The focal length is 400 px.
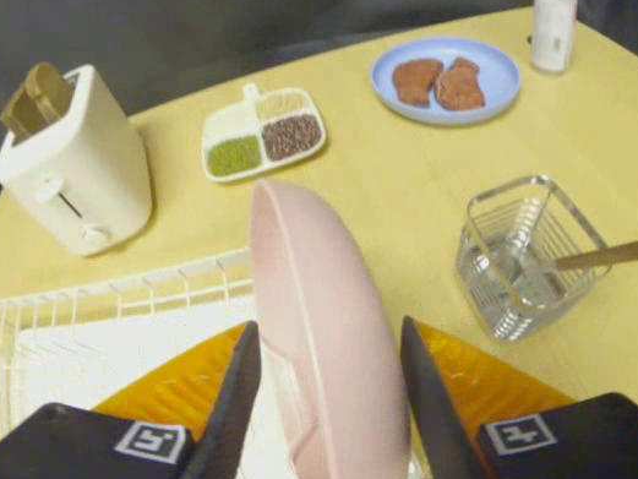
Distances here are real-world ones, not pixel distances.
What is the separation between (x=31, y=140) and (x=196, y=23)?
462 mm

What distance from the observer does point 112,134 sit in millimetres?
406

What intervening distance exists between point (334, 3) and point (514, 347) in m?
0.719

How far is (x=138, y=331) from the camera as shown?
36.8 cm

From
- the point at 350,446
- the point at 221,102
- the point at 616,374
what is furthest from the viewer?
the point at 221,102

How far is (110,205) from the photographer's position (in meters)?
0.389

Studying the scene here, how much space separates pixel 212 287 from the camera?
379mm

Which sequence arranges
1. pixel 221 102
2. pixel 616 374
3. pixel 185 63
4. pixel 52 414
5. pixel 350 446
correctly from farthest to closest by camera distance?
pixel 185 63 → pixel 221 102 → pixel 616 374 → pixel 350 446 → pixel 52 414

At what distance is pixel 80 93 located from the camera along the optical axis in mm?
363

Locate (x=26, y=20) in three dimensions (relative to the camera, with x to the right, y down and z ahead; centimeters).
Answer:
(-56.4, -43.1, 48.4)

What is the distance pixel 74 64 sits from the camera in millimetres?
609

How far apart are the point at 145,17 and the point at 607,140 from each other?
0.784 meters

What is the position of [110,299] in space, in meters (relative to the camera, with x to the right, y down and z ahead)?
(-0.229, 0.085, 0.401)

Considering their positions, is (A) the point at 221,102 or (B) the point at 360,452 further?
(A) the point at 221,102

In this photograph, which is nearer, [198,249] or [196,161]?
[198,249]

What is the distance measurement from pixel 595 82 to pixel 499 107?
20.4 cm

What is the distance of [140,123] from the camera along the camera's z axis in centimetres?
61.5

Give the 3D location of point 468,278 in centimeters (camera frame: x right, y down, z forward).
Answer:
(12.1, 4.0, 31.3)

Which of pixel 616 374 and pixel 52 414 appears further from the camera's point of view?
pixel 616 374

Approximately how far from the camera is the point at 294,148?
1.557 ft

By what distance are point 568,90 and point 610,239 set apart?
0.291m

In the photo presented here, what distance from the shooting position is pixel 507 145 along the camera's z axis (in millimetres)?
437

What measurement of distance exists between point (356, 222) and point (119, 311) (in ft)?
0.908
